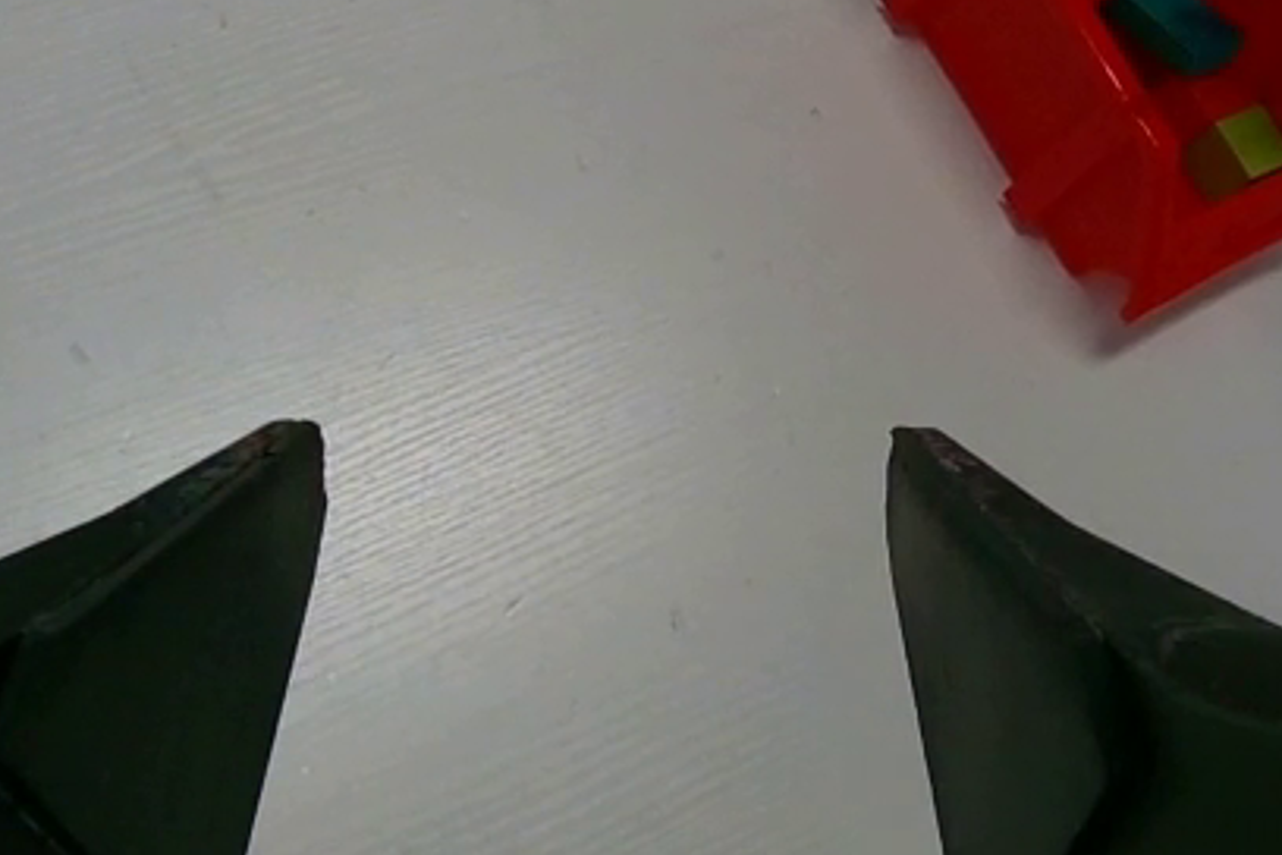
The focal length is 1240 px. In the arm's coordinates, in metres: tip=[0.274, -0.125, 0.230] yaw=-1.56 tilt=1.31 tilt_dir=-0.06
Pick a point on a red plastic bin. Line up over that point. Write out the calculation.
Red plastic bin: at (1088, 127)
Going straight down, the gripper lands at: (428, 680)
Offset right in the picture ~ 0.195 m
Offset up in the picture ~ 0.172 m
Picture right, in the arm's axes = (cos(yaw), sin(yaw)) = (cos(-1.56), sin(-1.56)) = (0.011, -1.000)
Picture up, in the arm's axes = (-sin(yaw), cos(yaw)) = (1.000, 0.011)
Move = offset right * picture right + offset up * picture up = 0.195 * (0.011, -1.000) + 0.172 * (1.000, 0.011) = (0.174, -0.193) m
Target = tip + move = (0.274, -0.125) + (0.174, -0.193) = (0.448, -0.318) m
Length of the move = sqrt(0.174**2 + (-0.193)**2) = 0.260 m
Lined up before moving (within 0.02 m)? 0.260 >= 0.02, so no
